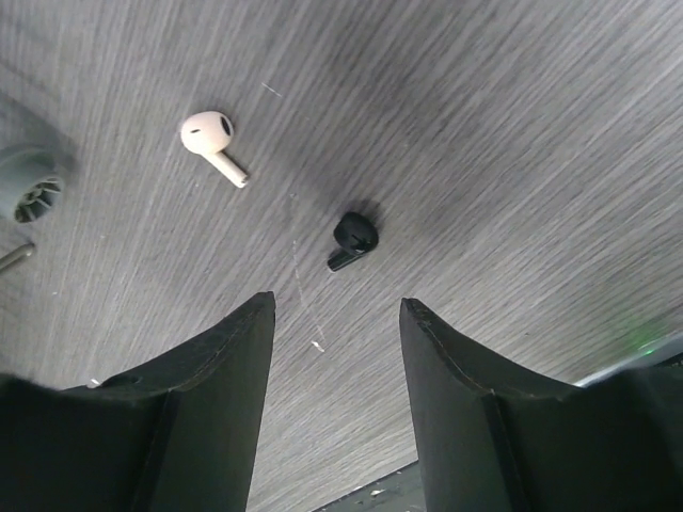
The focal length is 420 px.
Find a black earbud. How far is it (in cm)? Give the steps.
Pixel: (356, 235)
Opposite edges: (338, 224), (359, 259)
Apparent size = sqrt((359 - 338)^2 + (259 - 224)^2) = 41 px
Physical size: about 1.6 cm
Depth = focal length * physical size / apparent size = 420 * 1.6 / 41 = 16.4 cm
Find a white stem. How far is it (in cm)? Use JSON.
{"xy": [219, 160], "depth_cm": 16.1}
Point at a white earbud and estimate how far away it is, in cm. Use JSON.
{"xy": [207, 132], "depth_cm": 14.9}
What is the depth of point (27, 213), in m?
0.172
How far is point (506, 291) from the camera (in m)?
0.169
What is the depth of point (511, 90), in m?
0.129
